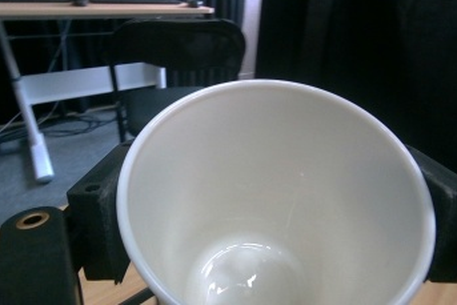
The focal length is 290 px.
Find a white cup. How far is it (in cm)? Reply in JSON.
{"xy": [275, 205], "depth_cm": 11.4}
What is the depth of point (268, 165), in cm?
10.1
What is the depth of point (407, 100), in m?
1.090
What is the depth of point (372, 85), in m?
1.185
